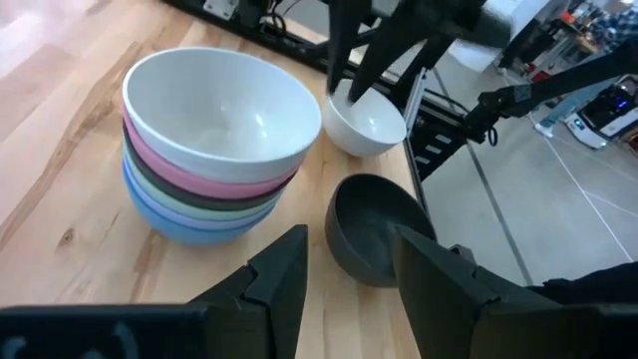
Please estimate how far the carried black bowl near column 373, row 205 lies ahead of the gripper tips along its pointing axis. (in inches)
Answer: Estimated 12.4in.
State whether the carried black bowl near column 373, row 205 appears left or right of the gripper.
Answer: Right, judging by the image.
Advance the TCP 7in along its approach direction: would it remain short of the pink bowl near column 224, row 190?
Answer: No
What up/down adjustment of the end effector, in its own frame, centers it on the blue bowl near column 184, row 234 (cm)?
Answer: Move the gripper 7.9cm down.
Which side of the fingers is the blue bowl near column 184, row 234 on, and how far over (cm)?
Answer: Estimate: 12.6cm left.
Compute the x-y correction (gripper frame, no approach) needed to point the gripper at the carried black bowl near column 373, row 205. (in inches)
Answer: The gripper should go 2.4in right and 5.0in down.
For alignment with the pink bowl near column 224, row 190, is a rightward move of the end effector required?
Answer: No
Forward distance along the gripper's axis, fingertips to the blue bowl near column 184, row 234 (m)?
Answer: About 0.144m along the axis.
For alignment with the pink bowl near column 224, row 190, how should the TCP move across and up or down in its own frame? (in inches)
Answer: Move 3.2in left and 1.2in down.
